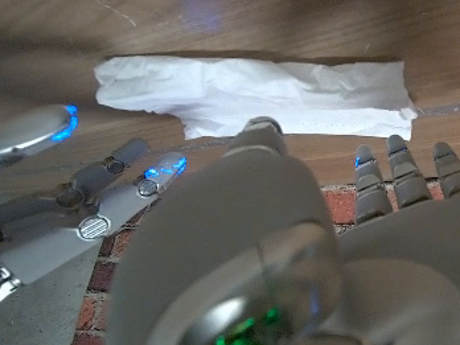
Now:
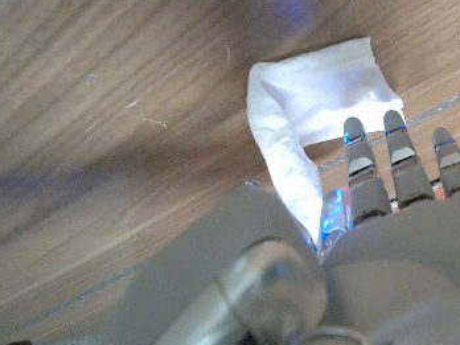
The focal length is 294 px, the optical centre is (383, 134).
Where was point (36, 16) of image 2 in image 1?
out of view
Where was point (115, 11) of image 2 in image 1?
out of view
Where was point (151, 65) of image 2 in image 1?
out of view
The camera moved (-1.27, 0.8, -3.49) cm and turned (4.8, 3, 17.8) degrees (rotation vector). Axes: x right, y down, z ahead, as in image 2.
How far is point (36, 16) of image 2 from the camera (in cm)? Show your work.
In image 1: out of view, so can't triangulate
Estimated depth ≈ 11.7 cm
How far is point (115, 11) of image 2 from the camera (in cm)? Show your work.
In image 1: out of view, so can't triangulate
Estimated depth ≈ 12.5 cm
